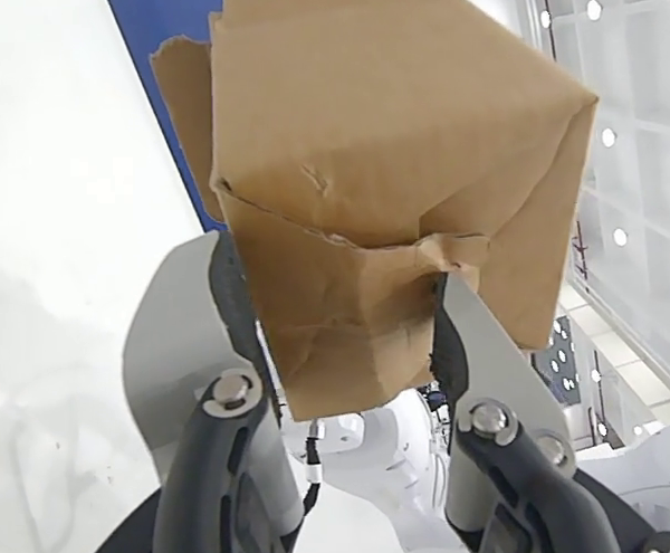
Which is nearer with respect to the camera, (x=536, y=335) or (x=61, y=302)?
(x=536, y=335)

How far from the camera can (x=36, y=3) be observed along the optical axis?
0.477 m

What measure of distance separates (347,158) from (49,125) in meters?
0.413

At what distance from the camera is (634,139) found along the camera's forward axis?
5.559 m

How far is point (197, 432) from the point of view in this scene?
0.085 m

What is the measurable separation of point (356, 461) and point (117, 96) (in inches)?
17.38

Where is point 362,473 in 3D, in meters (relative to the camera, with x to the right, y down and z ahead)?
(0.021, 0.155, 0.419)

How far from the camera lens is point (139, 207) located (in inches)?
22.07

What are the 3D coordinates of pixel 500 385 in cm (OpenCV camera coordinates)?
(3.0, 2.0, 9.3)

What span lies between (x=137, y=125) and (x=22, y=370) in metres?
0.343

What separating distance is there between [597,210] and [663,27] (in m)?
2.489

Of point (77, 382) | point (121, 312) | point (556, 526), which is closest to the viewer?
point (556, 526)

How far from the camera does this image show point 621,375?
241.35 inches

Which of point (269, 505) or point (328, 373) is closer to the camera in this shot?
point (269, 505)

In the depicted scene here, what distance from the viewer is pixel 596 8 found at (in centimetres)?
566.9

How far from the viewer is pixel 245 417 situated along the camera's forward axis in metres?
0.087

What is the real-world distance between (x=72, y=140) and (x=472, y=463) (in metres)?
0.486

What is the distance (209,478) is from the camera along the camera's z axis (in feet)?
0.254

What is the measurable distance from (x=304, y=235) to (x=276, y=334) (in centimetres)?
3.0

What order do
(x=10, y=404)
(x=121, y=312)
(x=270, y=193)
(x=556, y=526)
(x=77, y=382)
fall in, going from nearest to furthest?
(x=556, y=526), (x=270, y=193), (x=10, y=404), (x=77, y=382), (x=121, y=312)

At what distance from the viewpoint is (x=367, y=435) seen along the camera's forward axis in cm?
40.2

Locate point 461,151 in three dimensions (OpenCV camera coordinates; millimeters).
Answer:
(30, -30, 125)

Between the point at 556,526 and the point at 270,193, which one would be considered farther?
the point at 270,193
